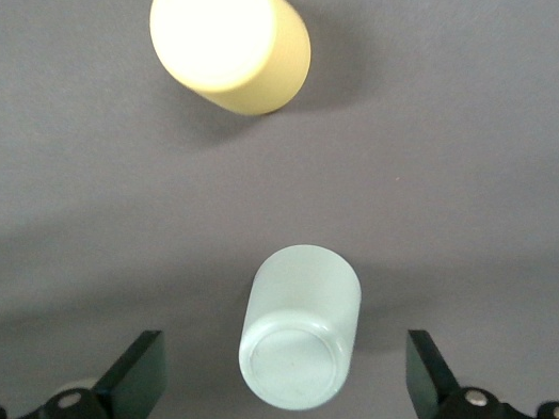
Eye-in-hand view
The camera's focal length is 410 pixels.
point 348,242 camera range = 27.7cm
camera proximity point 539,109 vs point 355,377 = point 539,109
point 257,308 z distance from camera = 22.0cm
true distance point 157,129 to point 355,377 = 22.2cm
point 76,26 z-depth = 26.6cm
